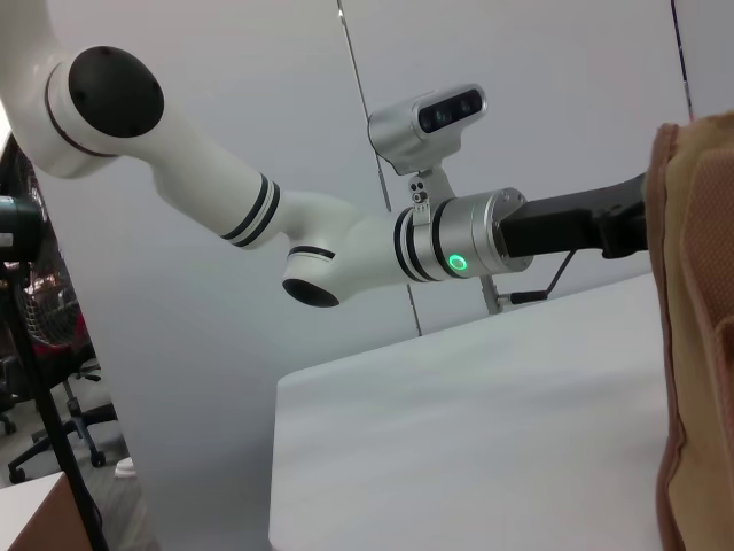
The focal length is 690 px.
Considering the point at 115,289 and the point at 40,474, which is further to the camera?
the point at 40,474

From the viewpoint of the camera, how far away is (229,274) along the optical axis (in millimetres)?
851

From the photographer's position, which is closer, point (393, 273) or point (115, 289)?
point (393, 273)

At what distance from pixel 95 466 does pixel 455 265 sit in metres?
2.746

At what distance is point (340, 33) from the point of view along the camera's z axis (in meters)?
0.818

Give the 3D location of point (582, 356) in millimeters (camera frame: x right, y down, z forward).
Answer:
(201, 77, 678)

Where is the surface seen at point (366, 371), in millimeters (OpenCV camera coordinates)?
(-10, 109, 798)

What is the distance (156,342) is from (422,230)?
0.449m

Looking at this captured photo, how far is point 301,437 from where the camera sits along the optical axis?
2.157 feet

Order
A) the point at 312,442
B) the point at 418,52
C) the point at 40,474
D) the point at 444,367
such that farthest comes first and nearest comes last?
the point at 40,474 → the point at 418,52 → the point at 444,367 → the point at 312,442

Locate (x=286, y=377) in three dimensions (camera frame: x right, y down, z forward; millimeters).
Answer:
(-110, 124, 861)

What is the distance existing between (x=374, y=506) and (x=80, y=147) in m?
0.326

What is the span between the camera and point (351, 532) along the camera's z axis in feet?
1.583

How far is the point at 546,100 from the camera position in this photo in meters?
0.863

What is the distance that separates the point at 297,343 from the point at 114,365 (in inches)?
8.81

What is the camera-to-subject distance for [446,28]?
0.834 meters

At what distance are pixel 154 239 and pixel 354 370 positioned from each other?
0.286m

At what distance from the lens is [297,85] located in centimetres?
82.0

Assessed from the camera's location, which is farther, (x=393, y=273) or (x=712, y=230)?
(x=393, y=273)

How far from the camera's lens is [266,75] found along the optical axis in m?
0.814

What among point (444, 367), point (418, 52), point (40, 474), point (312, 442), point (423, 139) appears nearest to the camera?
point (423, 139)

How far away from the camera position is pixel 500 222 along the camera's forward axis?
1.674 ft

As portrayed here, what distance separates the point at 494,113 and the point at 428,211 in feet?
1.177
